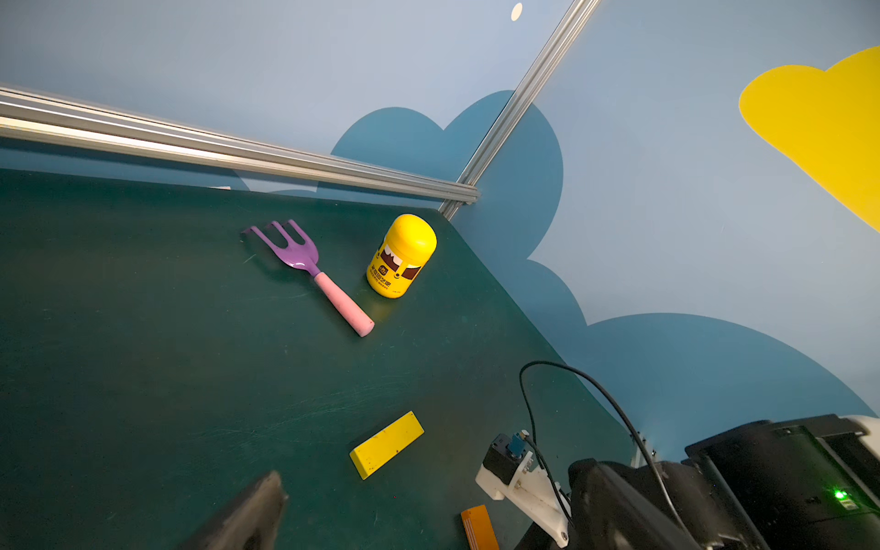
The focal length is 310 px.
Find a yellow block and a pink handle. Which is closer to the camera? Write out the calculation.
Yellow block: at (386, 443), depth ≈ 32.4 cm
Pink handle: at (362, 323), depth ≈ 39.7 cm
Compare the depths: 32.4 < 39.7
Answer: yellow block
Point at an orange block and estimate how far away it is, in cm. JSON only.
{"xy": [475, 518], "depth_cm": 32.7}
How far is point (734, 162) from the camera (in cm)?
51.4
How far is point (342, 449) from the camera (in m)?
0.309
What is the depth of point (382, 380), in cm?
38.3
